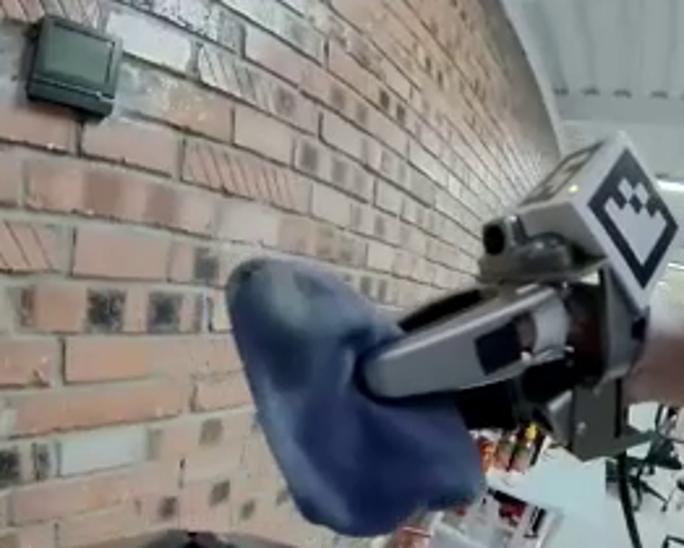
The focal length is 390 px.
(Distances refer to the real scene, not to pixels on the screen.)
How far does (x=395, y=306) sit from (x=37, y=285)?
2.504ft

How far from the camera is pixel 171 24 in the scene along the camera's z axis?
40.3cm

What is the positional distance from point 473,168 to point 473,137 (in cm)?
9.4

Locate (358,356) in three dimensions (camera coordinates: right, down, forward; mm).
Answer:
(9, 38, 192)

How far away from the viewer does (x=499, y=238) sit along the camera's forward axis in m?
0.249

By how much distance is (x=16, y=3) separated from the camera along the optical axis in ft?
0.845

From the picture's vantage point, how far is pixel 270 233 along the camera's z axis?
0.571m

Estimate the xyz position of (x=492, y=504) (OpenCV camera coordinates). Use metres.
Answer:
(0.564, 0.747, 1.286)

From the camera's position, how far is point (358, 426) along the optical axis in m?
0.175

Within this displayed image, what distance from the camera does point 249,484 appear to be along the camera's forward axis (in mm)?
611

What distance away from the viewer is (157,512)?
0.451 metres

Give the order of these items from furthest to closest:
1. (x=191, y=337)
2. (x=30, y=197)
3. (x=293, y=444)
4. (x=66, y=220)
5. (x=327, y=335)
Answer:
(x=191, y=337) → (x=66, y=220) → (x=30, y=197) → (x=327, y=335) → (x=293, y=444)

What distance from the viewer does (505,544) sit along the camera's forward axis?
46.78 inches

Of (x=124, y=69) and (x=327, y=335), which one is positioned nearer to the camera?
(x=327, y=335)

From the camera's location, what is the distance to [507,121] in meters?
1.638

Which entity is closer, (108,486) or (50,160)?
(50,160)

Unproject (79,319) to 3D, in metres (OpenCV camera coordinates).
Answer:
(-0.262, 0.041, 0.339)

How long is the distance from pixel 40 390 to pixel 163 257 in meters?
0.206

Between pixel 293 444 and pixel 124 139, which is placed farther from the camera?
pixel 124 139

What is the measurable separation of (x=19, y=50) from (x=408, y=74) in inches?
31.01

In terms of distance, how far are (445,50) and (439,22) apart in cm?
7.5

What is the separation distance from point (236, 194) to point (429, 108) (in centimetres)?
66.2

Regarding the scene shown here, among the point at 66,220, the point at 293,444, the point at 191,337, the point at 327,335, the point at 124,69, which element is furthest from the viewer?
the point at 191,337
